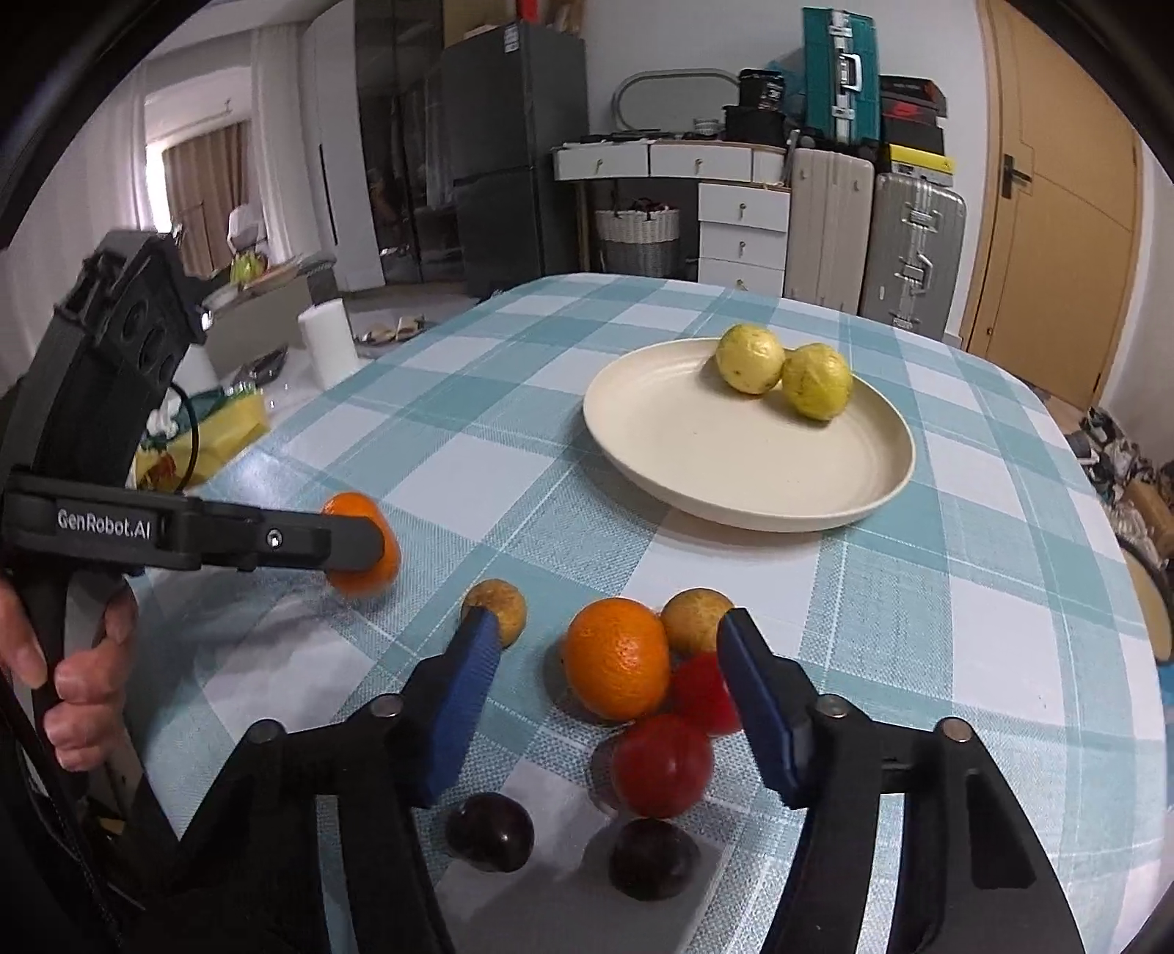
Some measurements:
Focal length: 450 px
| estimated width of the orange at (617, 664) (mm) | 32 |
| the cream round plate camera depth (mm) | 248 |
